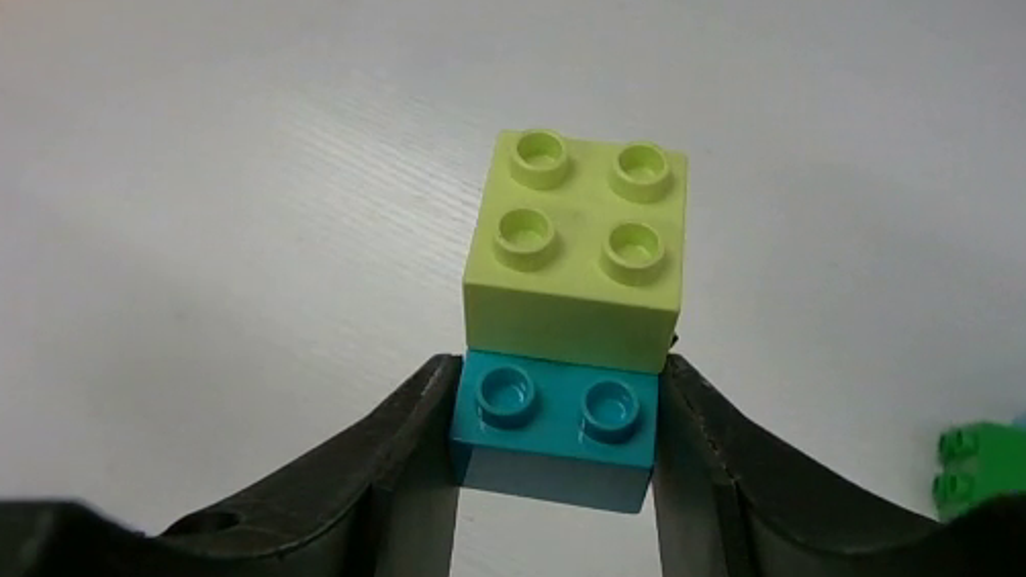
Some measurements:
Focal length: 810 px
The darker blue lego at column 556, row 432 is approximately 3.1 cm in width.
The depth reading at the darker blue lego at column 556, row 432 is 12.2 cm.
